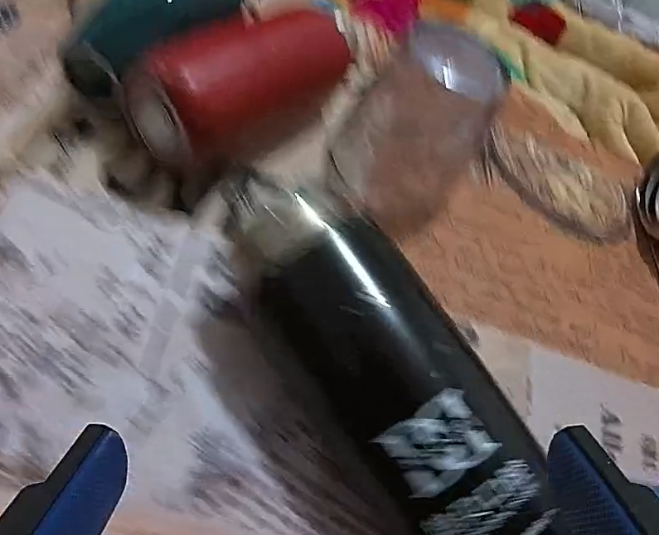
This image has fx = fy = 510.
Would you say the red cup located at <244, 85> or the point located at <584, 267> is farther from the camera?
The point located at <584, 267>.
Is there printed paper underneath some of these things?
Yes, there is.
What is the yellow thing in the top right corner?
Something soft and plush-looking
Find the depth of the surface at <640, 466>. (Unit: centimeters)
Approx. 23.5cm.
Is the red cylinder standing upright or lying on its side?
Lying on its side
